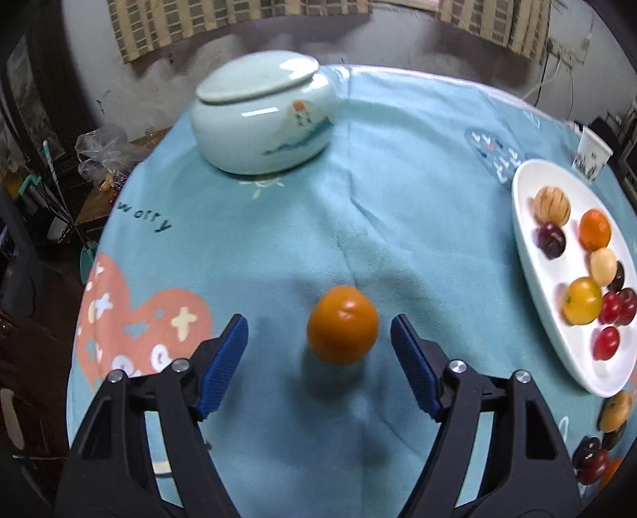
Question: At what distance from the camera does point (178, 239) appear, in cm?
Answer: Roughly 16.4 centimeters.

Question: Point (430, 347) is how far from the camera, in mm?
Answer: Estimated at 84 millimeters.

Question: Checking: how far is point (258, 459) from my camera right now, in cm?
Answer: Roughly 9.5 centimeters from the viewpoint.

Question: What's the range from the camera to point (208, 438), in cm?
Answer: Maybe 10.0 centimeters.

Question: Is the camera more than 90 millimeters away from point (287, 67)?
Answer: yes

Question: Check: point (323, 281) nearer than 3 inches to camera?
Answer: no

